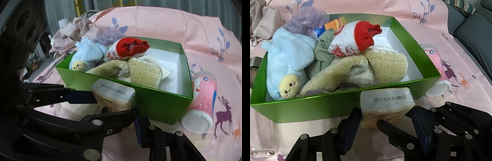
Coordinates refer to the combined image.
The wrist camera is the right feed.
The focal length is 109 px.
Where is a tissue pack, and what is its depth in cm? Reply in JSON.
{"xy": [387, 99], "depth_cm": 10.1}
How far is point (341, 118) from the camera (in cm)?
14.2
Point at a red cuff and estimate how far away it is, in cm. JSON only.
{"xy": [349, 37], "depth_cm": 10.4}
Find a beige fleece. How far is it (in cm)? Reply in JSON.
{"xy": [383, 65], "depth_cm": 13.5}
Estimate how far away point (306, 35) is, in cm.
14.3
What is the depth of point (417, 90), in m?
0.15
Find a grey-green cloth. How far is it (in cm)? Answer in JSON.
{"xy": [323, 51], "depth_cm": 12.7}
